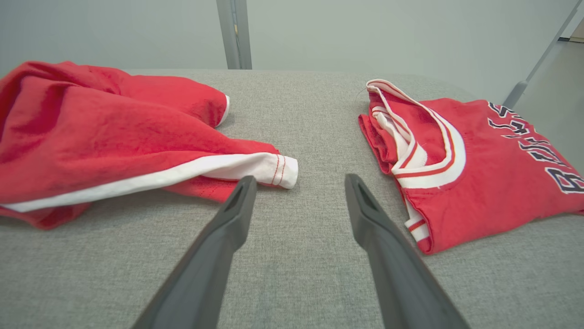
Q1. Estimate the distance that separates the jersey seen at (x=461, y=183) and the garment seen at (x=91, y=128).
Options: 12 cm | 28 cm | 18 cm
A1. 28 cm

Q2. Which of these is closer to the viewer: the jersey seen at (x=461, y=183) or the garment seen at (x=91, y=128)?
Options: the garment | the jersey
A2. the garment

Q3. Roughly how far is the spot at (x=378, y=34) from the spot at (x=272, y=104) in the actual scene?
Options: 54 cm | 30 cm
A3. 54 cm

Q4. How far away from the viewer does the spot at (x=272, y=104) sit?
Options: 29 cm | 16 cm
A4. 29 cm

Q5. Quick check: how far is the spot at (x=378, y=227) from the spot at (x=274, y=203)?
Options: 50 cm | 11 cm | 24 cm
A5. 11 cm

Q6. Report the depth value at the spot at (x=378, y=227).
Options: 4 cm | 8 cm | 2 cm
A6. 8 cm

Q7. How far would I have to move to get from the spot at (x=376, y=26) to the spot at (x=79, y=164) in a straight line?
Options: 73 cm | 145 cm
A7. 73 cm

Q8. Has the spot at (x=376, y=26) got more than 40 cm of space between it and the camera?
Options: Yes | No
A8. Yes

